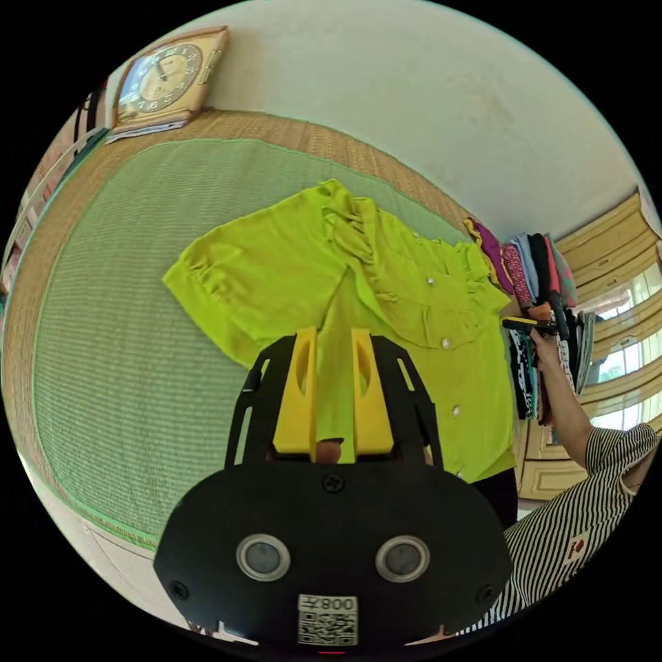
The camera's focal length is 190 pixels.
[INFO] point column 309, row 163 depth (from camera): 38.3 cm.
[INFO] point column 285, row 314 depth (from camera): 26.2 cm.
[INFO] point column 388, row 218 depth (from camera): 42.7 cm.
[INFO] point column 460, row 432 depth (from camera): 36.6 cm.
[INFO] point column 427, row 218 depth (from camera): 54.9 cm.
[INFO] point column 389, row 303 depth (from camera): 35.5 cm.
